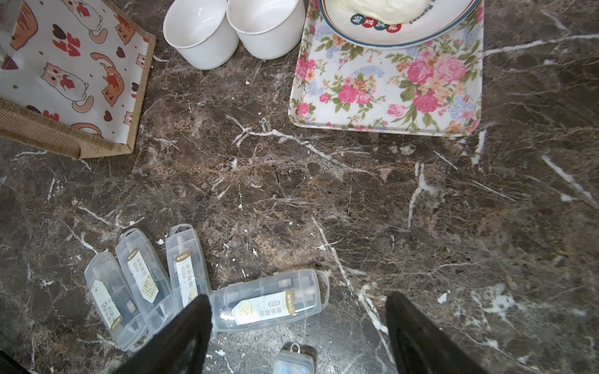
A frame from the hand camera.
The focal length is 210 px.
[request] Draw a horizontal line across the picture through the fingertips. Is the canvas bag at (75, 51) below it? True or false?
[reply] False
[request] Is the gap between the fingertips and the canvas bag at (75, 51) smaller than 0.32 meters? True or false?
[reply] False
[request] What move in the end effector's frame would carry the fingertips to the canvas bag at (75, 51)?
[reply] 0.304 meters to the left / 0.113 meters up / 0.264 meters forward
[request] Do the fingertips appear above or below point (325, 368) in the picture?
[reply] Above
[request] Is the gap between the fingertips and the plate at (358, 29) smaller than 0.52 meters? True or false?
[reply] True
